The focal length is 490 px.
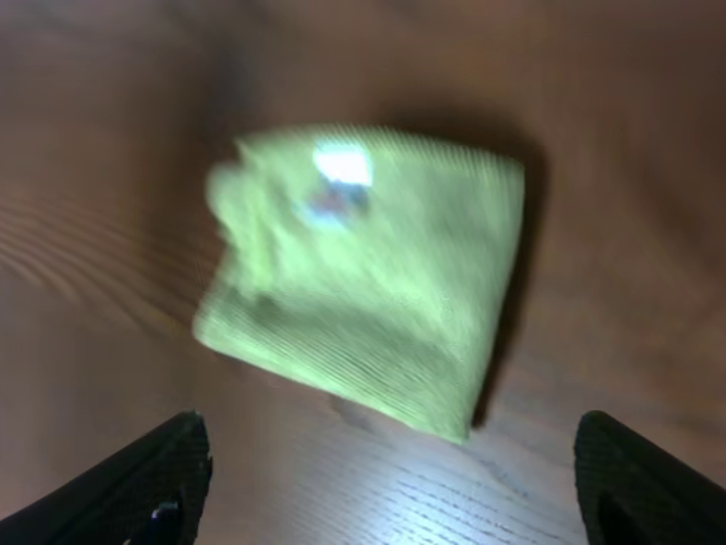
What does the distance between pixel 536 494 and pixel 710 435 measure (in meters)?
0.073

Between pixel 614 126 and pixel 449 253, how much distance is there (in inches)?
3.66

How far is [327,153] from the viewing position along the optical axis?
0.219 metres

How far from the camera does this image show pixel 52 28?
47.7 cm

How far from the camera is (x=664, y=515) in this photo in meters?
0.062

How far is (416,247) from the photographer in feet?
0.711

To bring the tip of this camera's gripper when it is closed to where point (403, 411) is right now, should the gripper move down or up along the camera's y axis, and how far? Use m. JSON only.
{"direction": "down", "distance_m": 0.029}

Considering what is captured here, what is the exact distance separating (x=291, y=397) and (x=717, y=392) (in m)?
0.204

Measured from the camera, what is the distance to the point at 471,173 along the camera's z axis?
0.674 ft

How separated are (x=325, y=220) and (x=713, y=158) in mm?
166

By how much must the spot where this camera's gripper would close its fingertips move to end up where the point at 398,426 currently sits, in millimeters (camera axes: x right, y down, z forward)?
(14, 42, 151)

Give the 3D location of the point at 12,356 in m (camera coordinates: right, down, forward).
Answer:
(-0.304, 0.073, 0.437)

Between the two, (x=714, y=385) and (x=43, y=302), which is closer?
(x=714, y=385)

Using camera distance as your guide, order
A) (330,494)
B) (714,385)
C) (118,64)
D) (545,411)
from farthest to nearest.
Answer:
(118,64) > (330,494) > (545,411) > (714,385)

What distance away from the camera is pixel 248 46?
0.335 metres

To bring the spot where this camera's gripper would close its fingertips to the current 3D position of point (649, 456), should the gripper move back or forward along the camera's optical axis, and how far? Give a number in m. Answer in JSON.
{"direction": "back", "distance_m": 0.022}

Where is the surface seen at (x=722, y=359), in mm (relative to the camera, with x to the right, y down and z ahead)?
(138, 33, 181)

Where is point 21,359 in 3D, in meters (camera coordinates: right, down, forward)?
(-0.291, 0.074, 0.429)

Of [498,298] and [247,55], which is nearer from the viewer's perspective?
[498,298]

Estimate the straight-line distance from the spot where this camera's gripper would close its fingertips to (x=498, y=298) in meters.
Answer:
0.128

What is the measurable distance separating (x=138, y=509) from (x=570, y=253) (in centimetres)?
19.4

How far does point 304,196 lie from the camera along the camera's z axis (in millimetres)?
231

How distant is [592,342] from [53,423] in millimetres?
400

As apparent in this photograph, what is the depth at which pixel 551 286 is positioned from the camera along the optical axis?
217mm

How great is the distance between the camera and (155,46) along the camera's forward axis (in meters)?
0.389

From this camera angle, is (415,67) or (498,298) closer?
(498,298)

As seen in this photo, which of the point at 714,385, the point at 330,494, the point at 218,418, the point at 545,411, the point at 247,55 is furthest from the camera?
the point at 247,55
